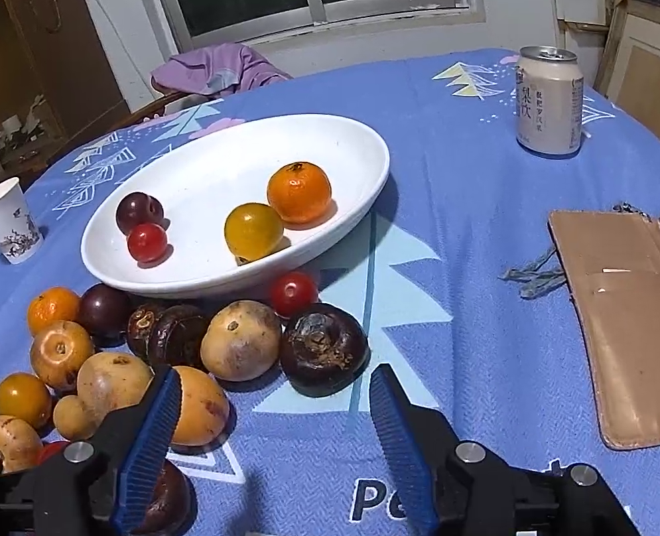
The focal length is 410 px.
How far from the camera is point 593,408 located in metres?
0.15

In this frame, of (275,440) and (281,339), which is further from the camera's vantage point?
(281,339)

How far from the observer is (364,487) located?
15.2 cm

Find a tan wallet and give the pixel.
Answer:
(640, 328)

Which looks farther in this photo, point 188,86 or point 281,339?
point 188,86

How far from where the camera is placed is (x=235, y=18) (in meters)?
1.34

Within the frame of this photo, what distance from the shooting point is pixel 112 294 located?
237 mm

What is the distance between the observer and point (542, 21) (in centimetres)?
112.7

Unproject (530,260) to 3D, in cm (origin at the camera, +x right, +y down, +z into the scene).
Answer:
(12.4, -0.5, 23.0)

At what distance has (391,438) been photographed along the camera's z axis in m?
0.10

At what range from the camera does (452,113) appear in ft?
1.37

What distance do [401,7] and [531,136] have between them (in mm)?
1258

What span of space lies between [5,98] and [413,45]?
1660 mm

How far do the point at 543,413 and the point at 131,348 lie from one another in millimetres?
223

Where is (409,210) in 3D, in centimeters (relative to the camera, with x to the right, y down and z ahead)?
(5.9, -4.2, 29.5)

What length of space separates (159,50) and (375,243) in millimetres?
1437

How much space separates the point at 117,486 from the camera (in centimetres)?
6.2

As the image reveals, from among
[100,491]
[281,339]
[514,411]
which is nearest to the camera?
[100,491]
